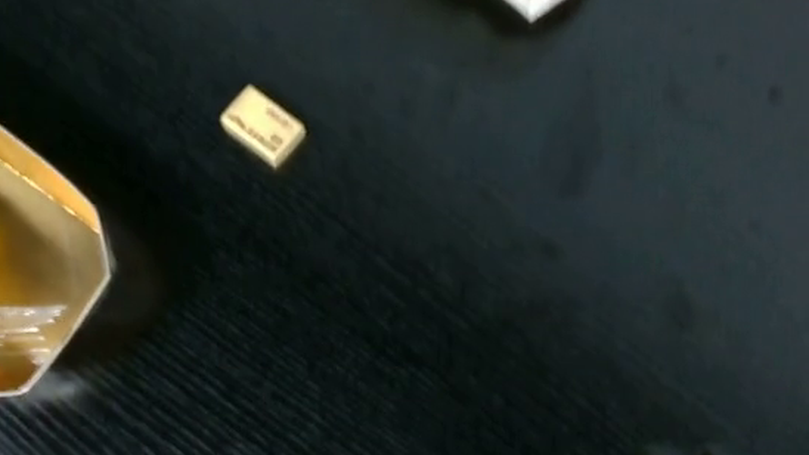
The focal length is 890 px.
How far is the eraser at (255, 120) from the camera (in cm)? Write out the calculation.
Physical size ≈ 3.8 cm
Edges: (232, 103), (294, 150)
Size in pixels = √((294 − 232)² + (150 − 103)²) = 78 px
Depth = focal length × physical size ÷ size in pixels = 890 × 3.8 ÷ 78 = 43.4 cm
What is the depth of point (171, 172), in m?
0.42
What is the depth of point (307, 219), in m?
0.42
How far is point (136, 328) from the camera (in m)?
0.41
